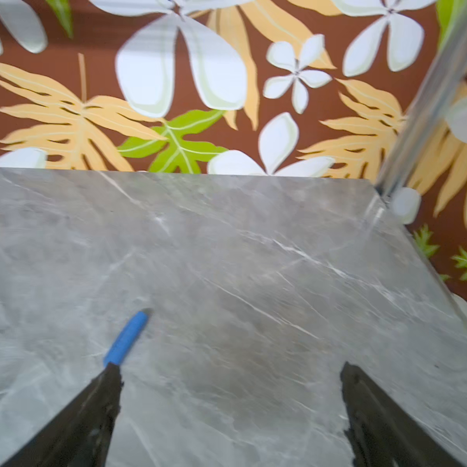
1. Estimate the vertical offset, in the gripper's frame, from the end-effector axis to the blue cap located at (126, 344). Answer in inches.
It's 4.6 inches down.
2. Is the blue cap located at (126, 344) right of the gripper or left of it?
Should be left.
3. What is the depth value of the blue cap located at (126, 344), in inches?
Around 10.0 inches.
